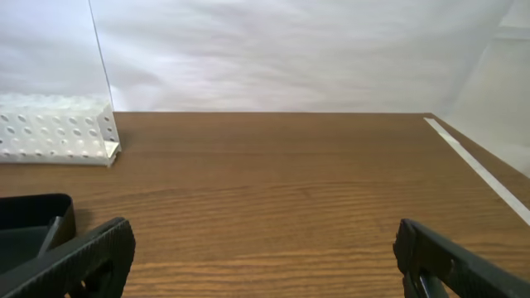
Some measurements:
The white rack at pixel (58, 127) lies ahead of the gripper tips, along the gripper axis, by 0.26 m.
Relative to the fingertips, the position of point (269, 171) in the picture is higher.
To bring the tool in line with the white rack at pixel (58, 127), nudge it left.
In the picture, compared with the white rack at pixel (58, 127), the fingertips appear lower.
